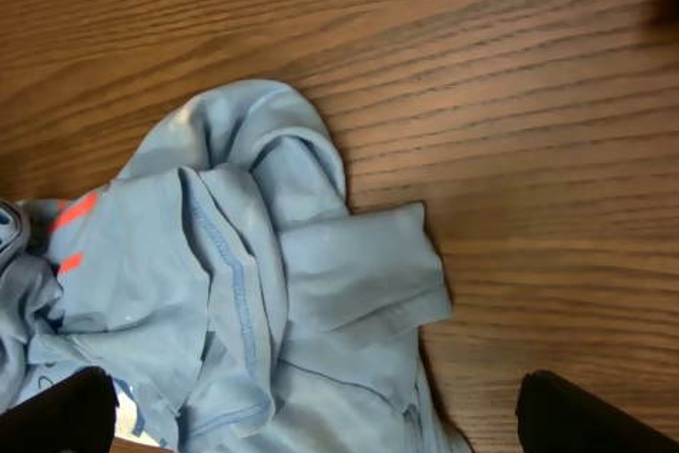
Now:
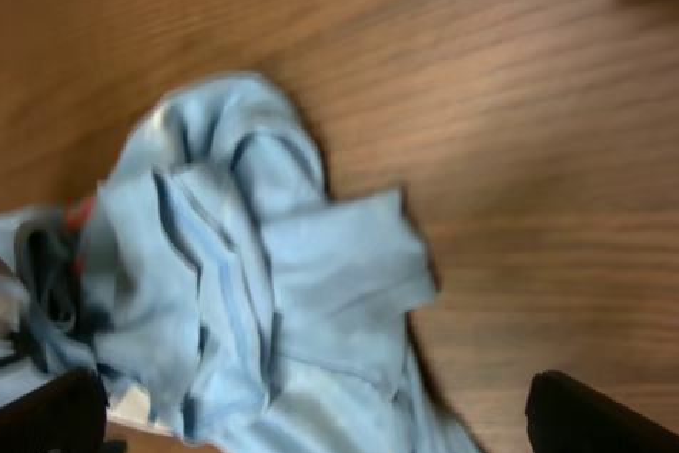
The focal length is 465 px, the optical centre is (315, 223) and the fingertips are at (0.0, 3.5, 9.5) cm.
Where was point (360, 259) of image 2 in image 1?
[378, 271]
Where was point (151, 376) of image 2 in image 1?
[144, 383]
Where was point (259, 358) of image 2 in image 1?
[269, 367]
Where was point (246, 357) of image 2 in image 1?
[253, 366]
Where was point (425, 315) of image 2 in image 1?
[435, 330]
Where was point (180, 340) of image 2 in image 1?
[182, 346]
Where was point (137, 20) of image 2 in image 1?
[160, 12]
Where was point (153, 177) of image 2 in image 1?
[178, 175]
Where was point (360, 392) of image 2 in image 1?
[367, 406]
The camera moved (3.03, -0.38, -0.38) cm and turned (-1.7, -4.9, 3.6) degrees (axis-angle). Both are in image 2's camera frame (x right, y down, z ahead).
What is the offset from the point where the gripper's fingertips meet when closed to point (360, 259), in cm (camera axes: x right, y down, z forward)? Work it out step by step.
Same point in image 1: (378, 271)
Lens distortion: small
With the camera's turn undone = (378, 271) rotated by (1.7, 4.9, -3.6) degrees = (421, 252)
Disparity in x = 421 - 360 = 61 px
Pixels from centre = 421 - 315 = 106 px
Depth = (focal length * move right - pixels from centre * move ahead) / disparity = (465 * 3.03 - 106 * (-0.38)) / 61 = (1408.95 - (-40.28)) / 61 = 1449.23 / 61 = 23.8 cm
Right of the camera = (x - centre x) * depth / focal length = (360 - 315) * 23.8 / 465 = 2.3 cm
Down from the camera = (y - centre y) * depth / focal length = (259 - 223) * 23.8 / 465 = 1.8 cm
Offset = (right, down, depth) - fingertips = (2.3, 1.8, 23.8) - (0.0, 3.5, 9.5) = (2.3, -1.7, 14.3) cm
Between the fingers? no
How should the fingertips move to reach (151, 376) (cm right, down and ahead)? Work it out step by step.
Same point in image 1: (144, 383)
Lens distortion: small
With the camera's turn undone = (144, 383) rotated by (1.7, 4.9, -3.6) degrees = (199, 373)
Disparity in x = 199 - 151 = 48 px
Pixels from centre = 199 - 315 = -116 px
Depth = (focal length * move right - pixels from centre * move ahead) / disparity = (465 * 3.03 - (-116) * (-0.38)) / 48 = (1408.95 - 44.08) / 48 = 1364.87 / 48 = 28.4 cm
Right of the camera = (x - centre x) * depth / focal length = (151 - 315) * 28.4 / 465 = -10.0 cm
Down from the camera = (y - centre y) * depth / focal length = (376 - 223) * 28.4 / 465 = 9.3 cm
Offset = (right, down, depth) - fingertips = (-10.0, 9.3, 28.4) - (0.0, 3.5, 9.5) = (-10.0, 5.8, 18.9) cm
Between the fingers? no
